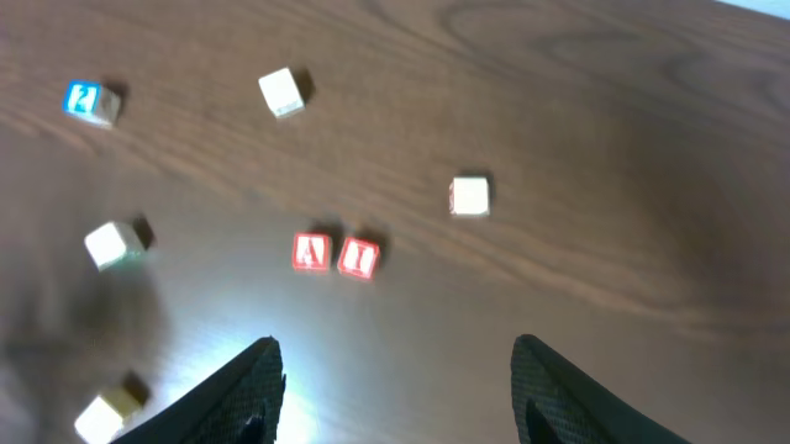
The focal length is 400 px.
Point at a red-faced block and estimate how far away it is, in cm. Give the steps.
Location: (311, 244)
Edges: (293, 252), (330, 252)
Size in the image = 330 - 293 = 37 px
True size ≈ 3.3 cm
Distance = focal length · true size / size in the image = 400 · 3.3 / 37 = 35.7 cm
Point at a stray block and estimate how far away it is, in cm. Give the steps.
Location: (470, 193)
Edges: (449, 196), (489, 196)
Size in the image = 489 - 449 = 40 px
True size ≈ 3.6 cm
Distance = focal length · true size / size in the image = 400 · 3.6 / 40 = 36.0 cm
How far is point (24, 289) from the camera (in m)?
0.383
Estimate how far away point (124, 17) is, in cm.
42.3
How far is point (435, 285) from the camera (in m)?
0.383
